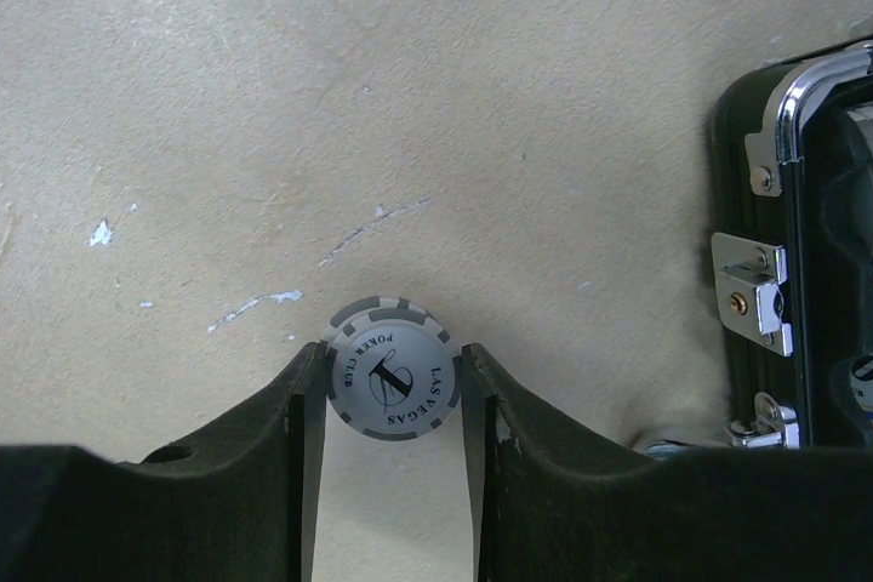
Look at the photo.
Question: Estimate depth: the silver latch @ 749,263.
Answer: ~5.1in

Question: real length of the silver latch @ 749,263?
Answer: ~1.0in

